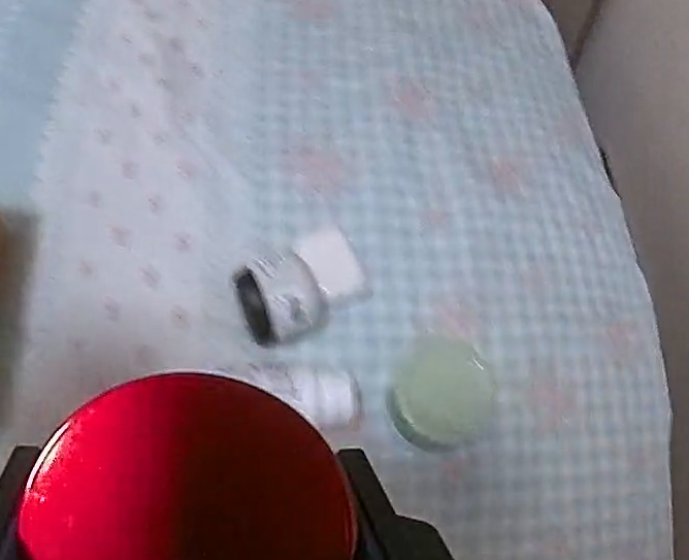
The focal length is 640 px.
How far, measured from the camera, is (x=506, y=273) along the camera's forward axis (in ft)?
1.541

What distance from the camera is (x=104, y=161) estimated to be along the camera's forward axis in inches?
17.77

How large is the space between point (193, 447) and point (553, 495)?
14.95 inches

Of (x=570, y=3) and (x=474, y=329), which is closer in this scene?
(x=474, y=329)

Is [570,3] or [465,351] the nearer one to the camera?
[465,351]

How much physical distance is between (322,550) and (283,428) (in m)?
0.020

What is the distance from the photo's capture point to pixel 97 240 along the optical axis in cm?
42.3

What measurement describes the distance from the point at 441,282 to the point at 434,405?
4.00 inches

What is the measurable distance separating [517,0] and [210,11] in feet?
1.082

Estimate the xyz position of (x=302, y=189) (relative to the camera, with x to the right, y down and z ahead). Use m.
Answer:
(-0.030, -0.067, 0.470)

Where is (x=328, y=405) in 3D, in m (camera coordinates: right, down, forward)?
(-0.008, 0.076, 0.381)

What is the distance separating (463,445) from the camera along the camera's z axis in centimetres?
40.7

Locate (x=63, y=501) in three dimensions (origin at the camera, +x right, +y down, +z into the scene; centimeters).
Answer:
(-3.8, 3.2, 7.9)

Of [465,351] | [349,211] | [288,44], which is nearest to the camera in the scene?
[465,351]

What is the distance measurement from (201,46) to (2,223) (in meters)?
0.237

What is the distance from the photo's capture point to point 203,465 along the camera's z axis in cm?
8.5

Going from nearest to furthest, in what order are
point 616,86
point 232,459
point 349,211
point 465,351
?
point 232,459
point 465,351
point 349,211
point 616,86

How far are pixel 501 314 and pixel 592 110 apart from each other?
1.707 ft

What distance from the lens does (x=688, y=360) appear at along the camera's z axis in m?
0.602

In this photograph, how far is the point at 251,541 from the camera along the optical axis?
0.282 ft

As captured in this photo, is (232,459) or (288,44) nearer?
(232,459)

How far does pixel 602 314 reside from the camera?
0.473m

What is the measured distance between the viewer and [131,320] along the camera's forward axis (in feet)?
1.320
